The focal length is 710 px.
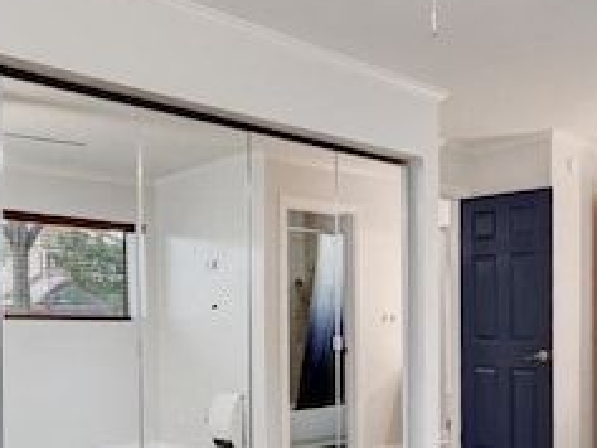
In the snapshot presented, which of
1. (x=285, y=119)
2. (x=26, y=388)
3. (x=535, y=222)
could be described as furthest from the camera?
(x=535, y=222)

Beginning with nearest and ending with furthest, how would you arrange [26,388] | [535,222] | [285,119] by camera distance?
[26,388]
[285,119]
[535,222]

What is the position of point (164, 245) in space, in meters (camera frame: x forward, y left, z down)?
(3.52, 0.58, 0.12)

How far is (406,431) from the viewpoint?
13.7ft

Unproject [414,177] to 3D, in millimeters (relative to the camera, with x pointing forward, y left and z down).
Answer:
(4437, -730, -276)

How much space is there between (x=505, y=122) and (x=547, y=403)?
2.06m

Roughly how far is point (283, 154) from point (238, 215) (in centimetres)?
44

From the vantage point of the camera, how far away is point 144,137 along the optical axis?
11.6 feet

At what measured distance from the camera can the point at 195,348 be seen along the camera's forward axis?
3548 millimetres

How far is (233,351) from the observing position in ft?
12.0

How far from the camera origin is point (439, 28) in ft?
11.7

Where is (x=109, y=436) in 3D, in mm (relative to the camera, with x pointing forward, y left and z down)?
(3303, 812, 959)

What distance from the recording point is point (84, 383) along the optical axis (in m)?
3.29

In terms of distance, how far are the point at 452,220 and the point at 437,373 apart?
1.92 metres

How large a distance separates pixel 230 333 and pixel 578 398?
2915mm

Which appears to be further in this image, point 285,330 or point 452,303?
point 452,303

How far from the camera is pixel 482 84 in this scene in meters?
4.30

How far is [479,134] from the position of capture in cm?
541

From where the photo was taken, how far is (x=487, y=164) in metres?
5.68

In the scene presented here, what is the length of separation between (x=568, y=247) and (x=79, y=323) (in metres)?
3.48

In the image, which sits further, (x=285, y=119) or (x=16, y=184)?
(x=285, y=119)

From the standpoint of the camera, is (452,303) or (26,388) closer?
(26,388)

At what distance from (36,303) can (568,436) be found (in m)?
3.70
